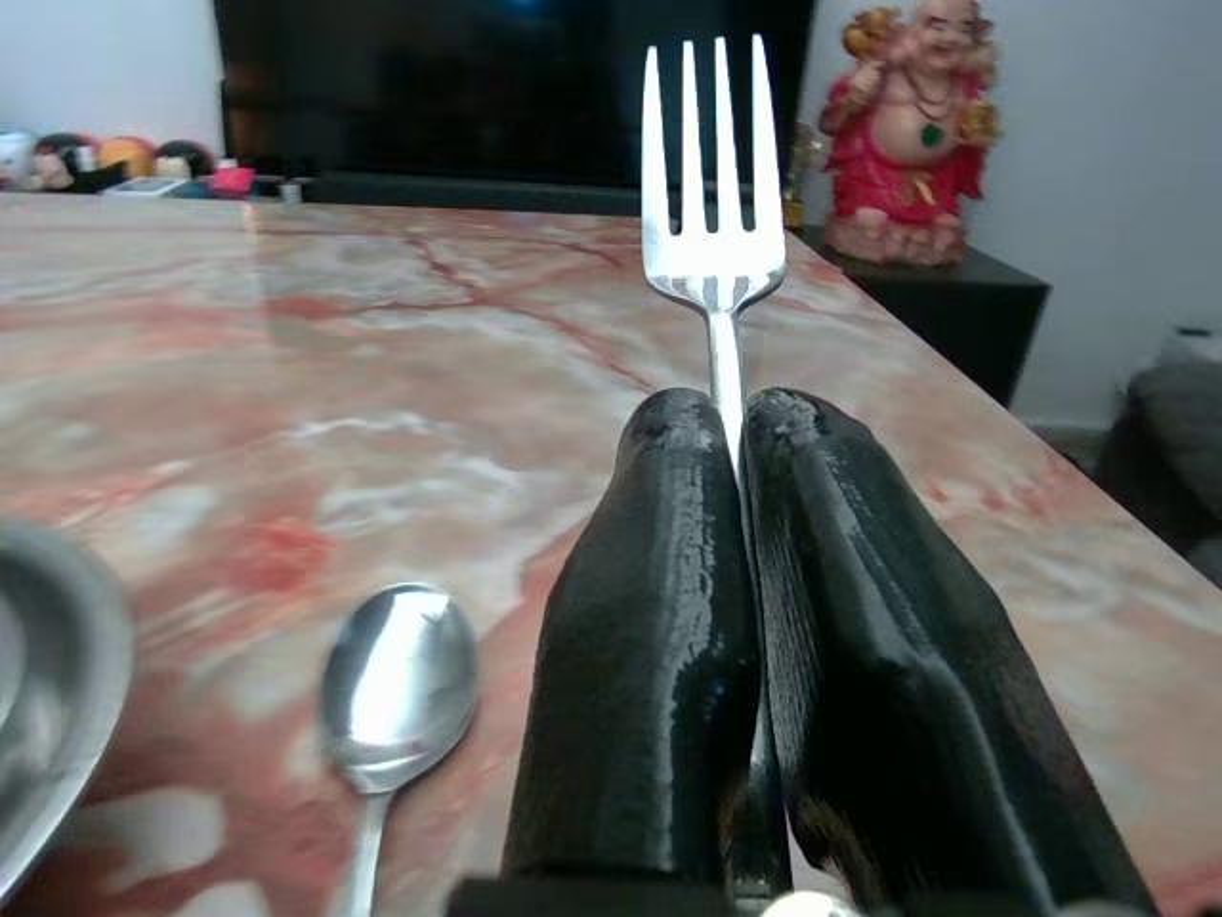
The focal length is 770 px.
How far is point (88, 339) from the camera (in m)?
0.43
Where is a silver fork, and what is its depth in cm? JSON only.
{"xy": [718, 272], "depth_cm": 12.6}
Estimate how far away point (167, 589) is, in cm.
25.2
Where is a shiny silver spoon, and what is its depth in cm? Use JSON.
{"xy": [401, 667], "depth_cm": 20.2}
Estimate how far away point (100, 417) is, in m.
0.35
